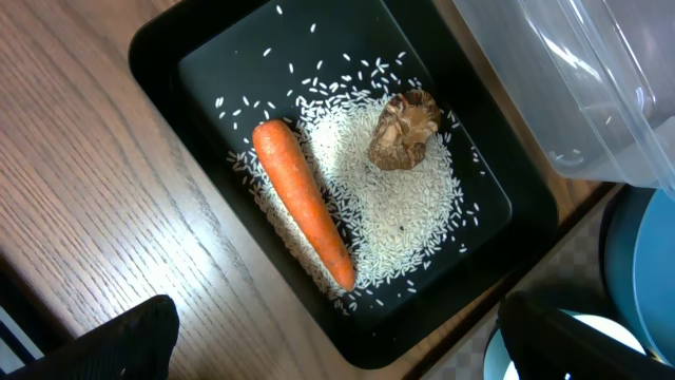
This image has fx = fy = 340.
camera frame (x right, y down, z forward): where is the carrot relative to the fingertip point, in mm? (-40, -62, 130)
